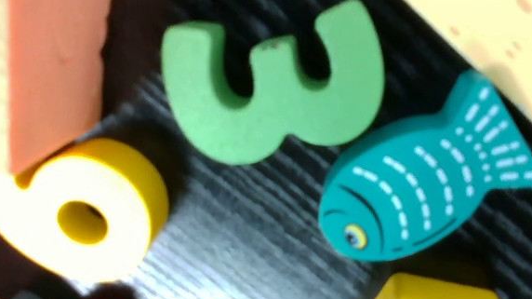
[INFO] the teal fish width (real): 2 centimeters
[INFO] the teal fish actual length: 4 centimeters
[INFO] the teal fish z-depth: 9 centimeters
